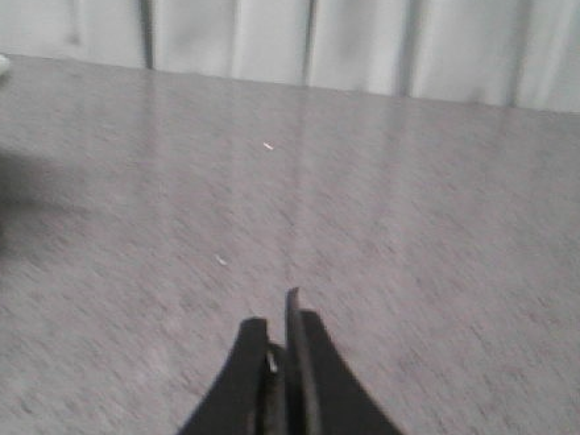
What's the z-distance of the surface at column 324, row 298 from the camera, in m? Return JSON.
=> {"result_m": 0.397}
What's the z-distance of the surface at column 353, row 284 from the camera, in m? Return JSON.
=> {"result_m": 0.413}
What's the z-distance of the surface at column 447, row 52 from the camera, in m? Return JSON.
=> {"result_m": 0.740}
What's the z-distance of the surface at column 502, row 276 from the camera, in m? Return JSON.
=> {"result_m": 0.434}
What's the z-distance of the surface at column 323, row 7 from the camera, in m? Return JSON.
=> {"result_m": 0.735}
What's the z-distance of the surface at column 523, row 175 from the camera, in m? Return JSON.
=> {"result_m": 0.581}
